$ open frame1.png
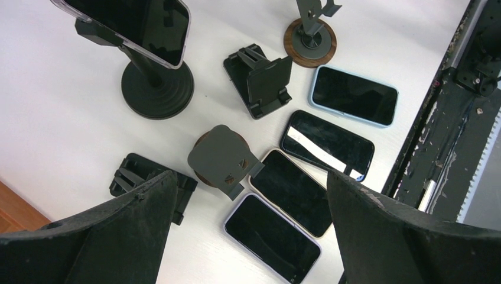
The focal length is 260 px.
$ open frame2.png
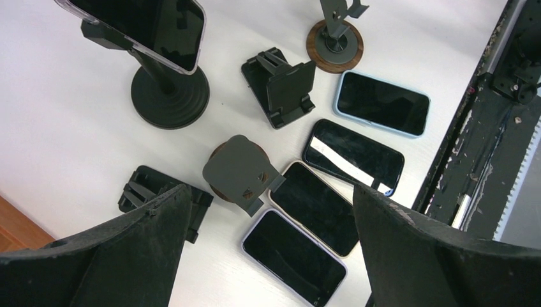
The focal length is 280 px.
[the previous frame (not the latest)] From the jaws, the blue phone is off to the right as seen in the photo.
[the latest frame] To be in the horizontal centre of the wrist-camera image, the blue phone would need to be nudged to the left.
